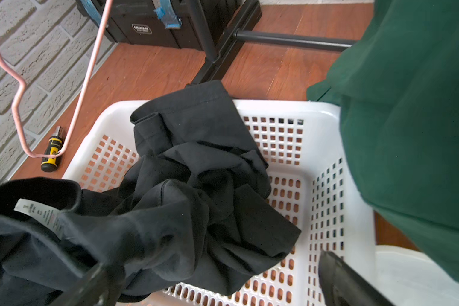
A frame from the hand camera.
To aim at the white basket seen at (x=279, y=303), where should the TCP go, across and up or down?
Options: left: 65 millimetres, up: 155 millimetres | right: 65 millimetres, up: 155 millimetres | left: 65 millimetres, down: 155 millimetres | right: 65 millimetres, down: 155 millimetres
right: 65 millimetres, down: 155 millimetres
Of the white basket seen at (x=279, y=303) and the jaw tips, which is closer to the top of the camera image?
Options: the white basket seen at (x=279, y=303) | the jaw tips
the jaw tips
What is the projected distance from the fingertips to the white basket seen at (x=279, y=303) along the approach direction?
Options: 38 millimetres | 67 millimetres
67 millimetres
